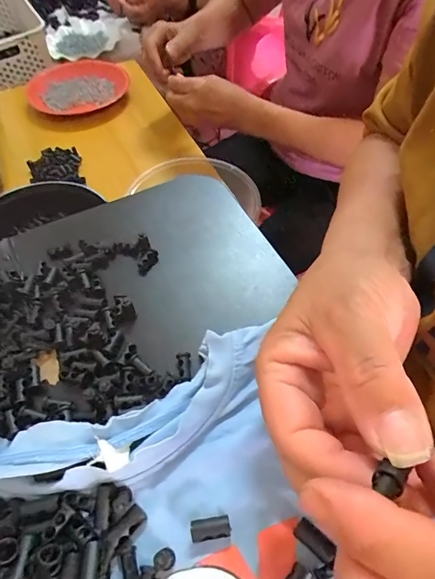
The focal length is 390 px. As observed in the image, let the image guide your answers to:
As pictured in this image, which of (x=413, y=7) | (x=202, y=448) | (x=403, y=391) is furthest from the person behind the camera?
(x=413, y=7)

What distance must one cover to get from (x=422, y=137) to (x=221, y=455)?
0.683 ft

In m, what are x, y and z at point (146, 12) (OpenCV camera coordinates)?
(-0.222, -0.866, 1.205)

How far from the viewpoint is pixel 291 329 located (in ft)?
0.558

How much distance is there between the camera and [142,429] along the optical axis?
0.197m

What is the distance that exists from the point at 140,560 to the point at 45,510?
50 mm

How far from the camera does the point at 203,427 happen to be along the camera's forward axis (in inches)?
7.94

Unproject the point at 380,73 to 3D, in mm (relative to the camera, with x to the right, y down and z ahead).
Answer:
(236, -314, 558)

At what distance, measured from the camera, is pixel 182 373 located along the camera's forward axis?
0.218m

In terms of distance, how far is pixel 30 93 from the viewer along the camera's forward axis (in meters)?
0.792

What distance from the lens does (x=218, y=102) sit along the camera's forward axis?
0.587m

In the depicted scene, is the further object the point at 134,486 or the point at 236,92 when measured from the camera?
the point at 236,92

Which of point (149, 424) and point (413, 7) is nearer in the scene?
point (149, 424)

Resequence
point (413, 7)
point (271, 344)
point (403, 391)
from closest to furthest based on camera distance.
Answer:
point (403, 391) → point (271, 344) → point (413, 7)

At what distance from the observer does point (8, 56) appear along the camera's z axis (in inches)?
34.57

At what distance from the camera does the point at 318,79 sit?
63.1 centimetres

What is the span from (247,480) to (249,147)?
0.522 m

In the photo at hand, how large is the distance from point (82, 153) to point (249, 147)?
39.2 cm

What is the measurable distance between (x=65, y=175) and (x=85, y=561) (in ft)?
1.926

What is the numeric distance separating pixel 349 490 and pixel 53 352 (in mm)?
188

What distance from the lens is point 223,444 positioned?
0.653 ft

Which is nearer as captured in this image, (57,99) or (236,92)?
(236,92)

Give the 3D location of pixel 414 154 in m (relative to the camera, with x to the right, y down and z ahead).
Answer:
(0.116, -0.080, 0.227)
